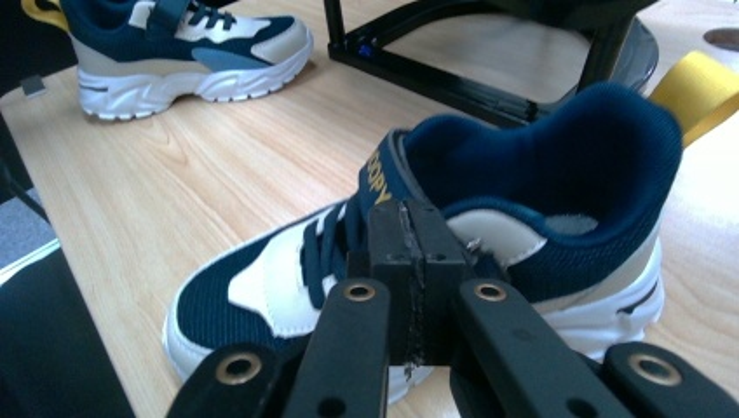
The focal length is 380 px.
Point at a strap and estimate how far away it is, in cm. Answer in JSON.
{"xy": [696, 91], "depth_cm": 11.6}
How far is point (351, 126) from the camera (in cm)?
30.8
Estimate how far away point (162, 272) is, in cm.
22.9
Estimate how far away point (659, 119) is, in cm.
11.7
